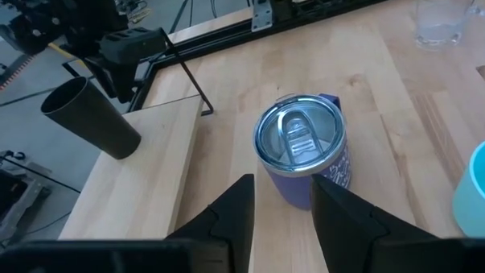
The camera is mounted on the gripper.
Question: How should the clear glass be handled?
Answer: Grip it gently but securely and keep it upright, since it could break if squeezed or dropped.

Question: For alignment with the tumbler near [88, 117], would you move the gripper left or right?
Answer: left

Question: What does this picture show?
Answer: A dark gripper reaches over a light wooden tabletop holding a purple-blue lidded mug, a black cup, a clear glass and part of a turquoise container, with another piece of black equipment at the upper left.

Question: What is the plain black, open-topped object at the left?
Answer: It is a black cup or cup-shaped holder.

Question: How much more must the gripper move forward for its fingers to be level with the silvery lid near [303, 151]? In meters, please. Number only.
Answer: 0.148

